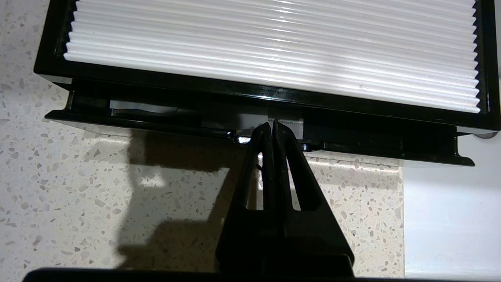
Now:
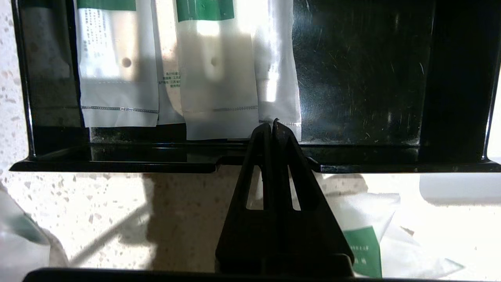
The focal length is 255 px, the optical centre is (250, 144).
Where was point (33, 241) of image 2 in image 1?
out of view
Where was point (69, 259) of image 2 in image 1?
out of view
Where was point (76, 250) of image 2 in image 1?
out of view
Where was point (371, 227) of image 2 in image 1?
out of view
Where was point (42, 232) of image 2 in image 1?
out of view
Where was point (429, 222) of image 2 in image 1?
out of view
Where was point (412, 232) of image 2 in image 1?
out of view
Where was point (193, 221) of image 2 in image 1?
out of view
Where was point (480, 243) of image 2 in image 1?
out of view
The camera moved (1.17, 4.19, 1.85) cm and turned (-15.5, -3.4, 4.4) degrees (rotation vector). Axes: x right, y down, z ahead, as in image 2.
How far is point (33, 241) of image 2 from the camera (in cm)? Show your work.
Match in image 1: out of view, so can't triangulate
Estimated depth ≈ 15.6 cm
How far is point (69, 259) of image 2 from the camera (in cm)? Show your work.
Match in image 1: out of view, so can't triangulate
Estimated depth ≈ 16.8 cm
